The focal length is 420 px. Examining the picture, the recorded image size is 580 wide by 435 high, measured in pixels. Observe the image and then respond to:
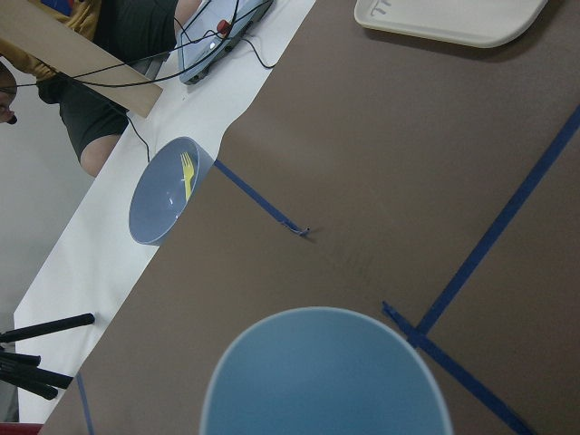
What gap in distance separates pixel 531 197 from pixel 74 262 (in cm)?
106.7

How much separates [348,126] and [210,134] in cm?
45.5

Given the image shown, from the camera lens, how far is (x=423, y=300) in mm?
335

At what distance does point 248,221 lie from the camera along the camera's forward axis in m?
0.51

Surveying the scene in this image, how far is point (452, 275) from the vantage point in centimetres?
32.7

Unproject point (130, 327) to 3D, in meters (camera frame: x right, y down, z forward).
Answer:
(-0.229, 0.155, 0.606)

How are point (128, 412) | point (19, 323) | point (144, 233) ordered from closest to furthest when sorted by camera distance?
point (128, 412) → point (144, 233) → point (19, 323)

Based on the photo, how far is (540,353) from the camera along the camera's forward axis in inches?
10.66

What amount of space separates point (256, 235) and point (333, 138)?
142 mm

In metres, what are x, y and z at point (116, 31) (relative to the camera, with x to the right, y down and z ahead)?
(-0.527, -0.572, 1.274)

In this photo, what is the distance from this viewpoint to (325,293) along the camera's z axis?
0.40 m

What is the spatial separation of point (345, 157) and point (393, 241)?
0.384ft

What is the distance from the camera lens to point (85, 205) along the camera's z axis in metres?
1.17

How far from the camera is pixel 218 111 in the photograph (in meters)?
0.86

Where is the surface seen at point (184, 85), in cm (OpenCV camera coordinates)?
(-25.5, -32.3, 101.4)

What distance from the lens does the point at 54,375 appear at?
0.77 metres

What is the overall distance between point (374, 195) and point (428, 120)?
0.276 feet

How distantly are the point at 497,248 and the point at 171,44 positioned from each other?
46.72 inches

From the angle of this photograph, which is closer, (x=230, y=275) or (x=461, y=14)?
(x=461, y=14)

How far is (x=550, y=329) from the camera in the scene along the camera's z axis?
27.2 centimetres

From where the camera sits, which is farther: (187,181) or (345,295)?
(187,181)

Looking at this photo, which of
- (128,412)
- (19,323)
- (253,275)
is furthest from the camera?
(19,323)
